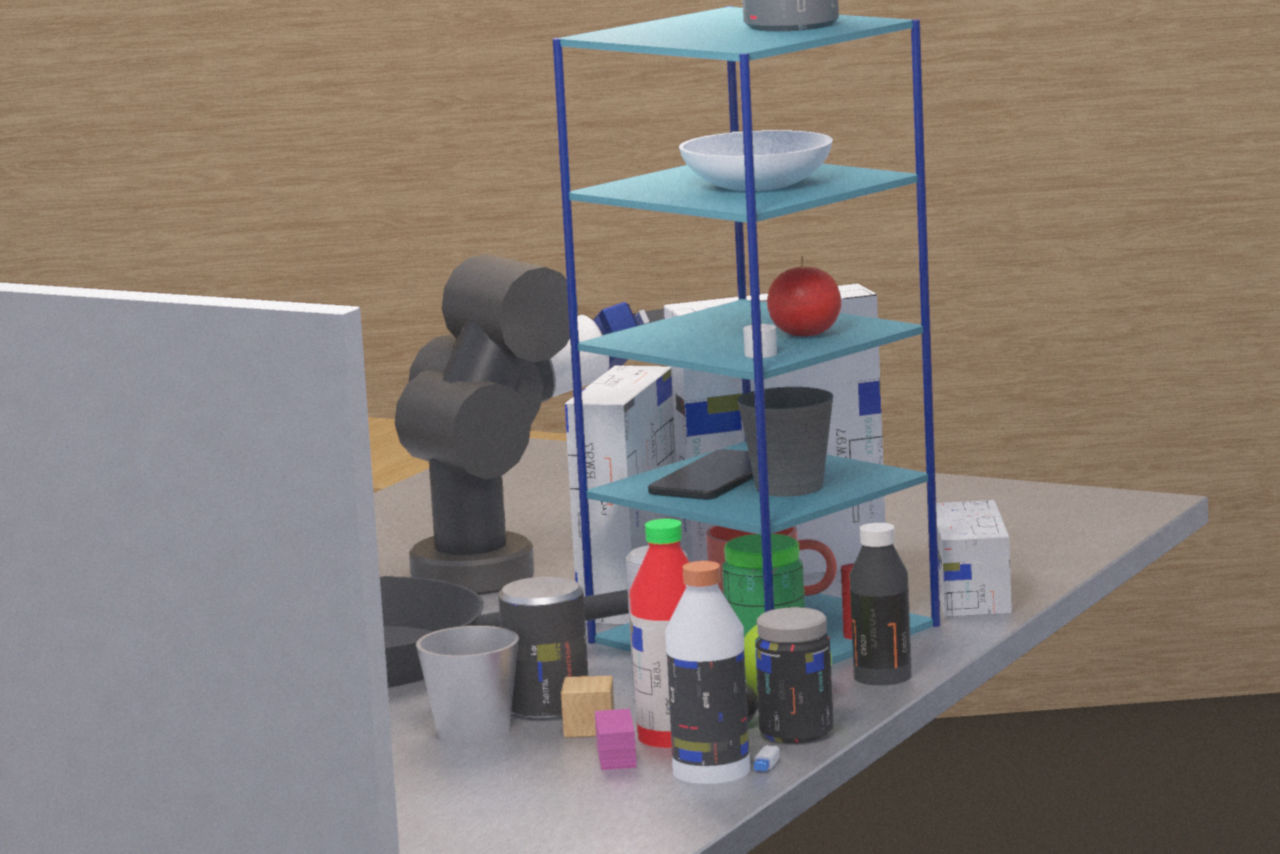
the box at column 973, row 559 z-depth ... 10.9 ft
the phone at column 706, row 476 vs pixel column 1263, row 556 farther ... pixel column 1263, row 556
depth of the cup at column 470, row 681 ... 10.0 ft
